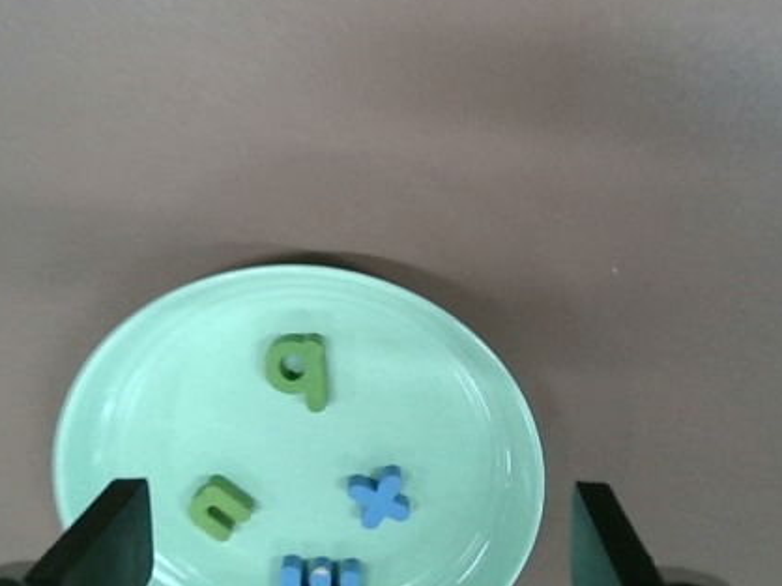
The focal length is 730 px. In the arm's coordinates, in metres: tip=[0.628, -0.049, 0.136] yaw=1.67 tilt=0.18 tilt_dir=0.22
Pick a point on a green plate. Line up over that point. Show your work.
Green plate: at (173, 405)
Where the gripper would land: (372, 315)
Error right in the image ≈ -0.085 m
Error up in the image ≈ -0.039 m
Image right, in the arm's axes = (cos(yaw), sin(yaw)) = (cos(1.67), sin(1.67)) = (-0.099, 0.995)
Image up, in the arm's axes = (-sin(yaw), cos(yaw)) = (-0.995, -0.099)
Move = error right * image right + error up * image up = -0.085 * (-0.099, 0.995) + (-0.039) * (-0.995, -0.099) = (0.047, -0.081) m
New position = tip + move = (0.628, -0.049) + (0.047, -0.081) = (0.675, -0.130) m
Distance to move = sqrt(0.047^2 + (-0.081)^2) = 0.094 m
Lined up before moving (within 0.02 m)? 0.094 >= 0.02, so no
